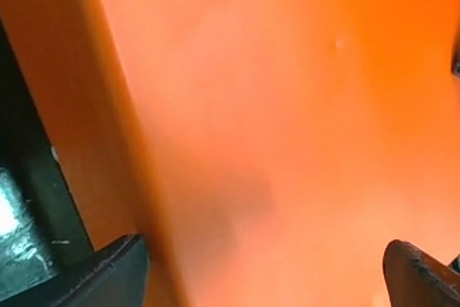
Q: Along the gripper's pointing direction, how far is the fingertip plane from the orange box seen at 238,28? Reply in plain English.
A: In the gripper's forward direction, the gap from the tips to the orange box seen at 238,28 measures 0.038 meters.
